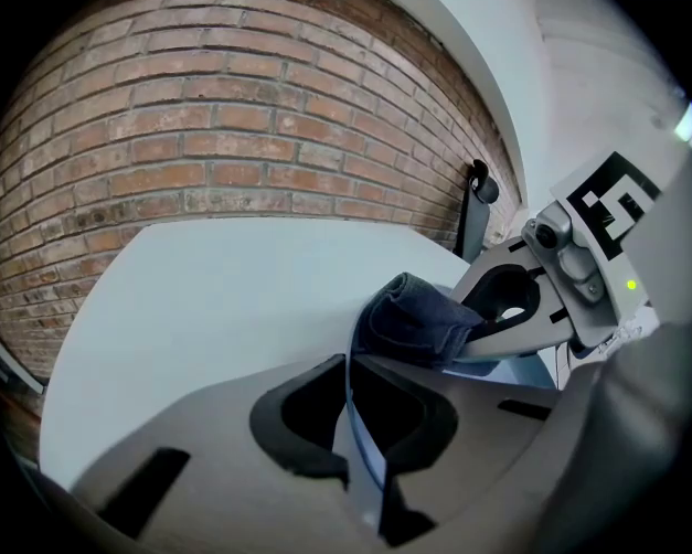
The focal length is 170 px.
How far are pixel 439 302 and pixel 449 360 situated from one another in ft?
0.14

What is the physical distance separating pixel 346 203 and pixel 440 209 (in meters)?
0.54

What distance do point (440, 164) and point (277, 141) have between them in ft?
2.02

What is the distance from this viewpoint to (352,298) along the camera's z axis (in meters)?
0.21

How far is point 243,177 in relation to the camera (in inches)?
11.54

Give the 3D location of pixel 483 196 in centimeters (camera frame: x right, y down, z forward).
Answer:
(70.0, -40.4, 65.1)

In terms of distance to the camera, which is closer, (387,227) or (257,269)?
(257,269)

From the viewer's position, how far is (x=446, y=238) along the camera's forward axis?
2.970 ft

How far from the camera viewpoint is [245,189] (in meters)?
0.31

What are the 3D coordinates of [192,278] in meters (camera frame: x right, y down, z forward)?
(-0.189, 0.003, 0.163)

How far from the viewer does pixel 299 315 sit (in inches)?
6.71

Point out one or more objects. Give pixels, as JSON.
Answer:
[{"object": "brick wall", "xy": [214, 125]}]

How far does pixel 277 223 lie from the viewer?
14.00 inches

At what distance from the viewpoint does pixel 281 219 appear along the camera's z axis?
382 millimetres

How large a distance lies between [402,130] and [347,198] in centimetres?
27.9

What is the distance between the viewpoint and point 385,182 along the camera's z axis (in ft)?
1.58

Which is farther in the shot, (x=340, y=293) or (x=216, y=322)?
(x=340, y=293)

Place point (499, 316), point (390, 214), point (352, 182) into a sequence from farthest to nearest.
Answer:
point (390, 214) > point (352, 182) > point (499, 316)
